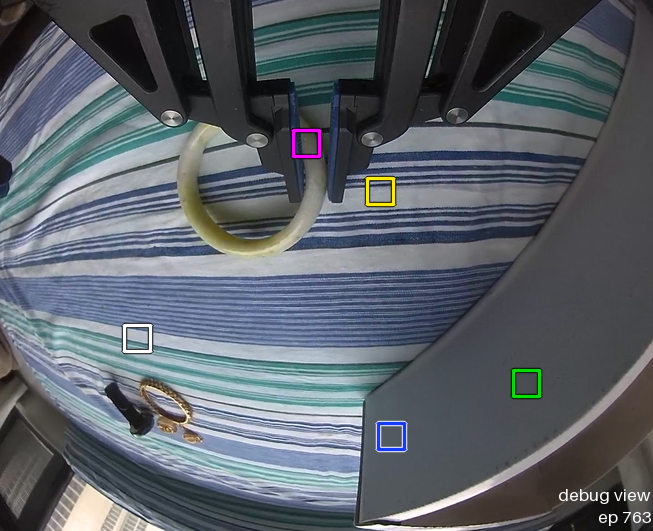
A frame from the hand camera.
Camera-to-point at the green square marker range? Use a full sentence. Measured from the camera, the point at the green square marker is 85 mm away.
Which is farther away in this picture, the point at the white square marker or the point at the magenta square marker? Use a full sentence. Checking the point at the white square marker against the point at the magenta square marker, the farther from the camera turns out to be the point at the white square marker.
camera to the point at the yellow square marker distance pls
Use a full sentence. From where the picture was taken, the point at the yellow square marker is about 129 mm away.
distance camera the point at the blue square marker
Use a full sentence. Looking through the camera, the point at the blue square marker is about 137 mm away.
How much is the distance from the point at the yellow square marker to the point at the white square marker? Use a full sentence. The distance from the point at the yellow square marker to the point at the white square marker is 229 mm.
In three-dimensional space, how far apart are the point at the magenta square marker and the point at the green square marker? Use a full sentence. The vector from the point at the magenta square marker to the point at the green square marker has a length of 137 mm.
